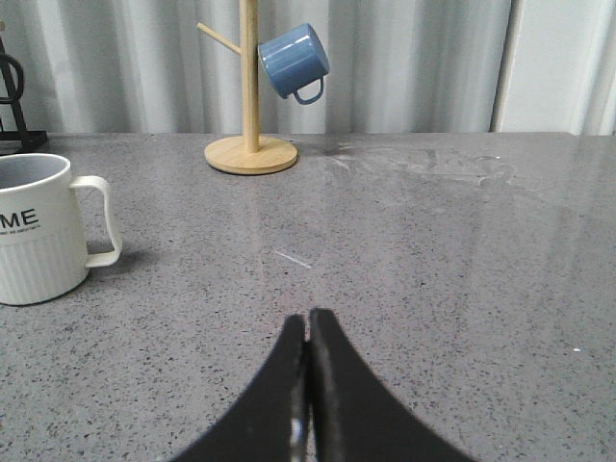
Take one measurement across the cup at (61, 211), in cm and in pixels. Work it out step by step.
True size ≈ 10.4 cm
Edge pixels: (61, 157), (61, 294)
Size in the image = 294 - 157 = 137 px
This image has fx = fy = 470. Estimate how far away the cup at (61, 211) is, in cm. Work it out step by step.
Depth = focal length · true size / size in the image = 470 · 10.4 / 137 = 35.7 cm
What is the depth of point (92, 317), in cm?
34.2
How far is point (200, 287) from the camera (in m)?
0.374
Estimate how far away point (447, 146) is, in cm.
71.1
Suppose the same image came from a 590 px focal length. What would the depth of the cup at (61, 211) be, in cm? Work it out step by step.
Depth = focal length · true size / size in the image = 590 · 10.4 / 137 = 44.8 cm
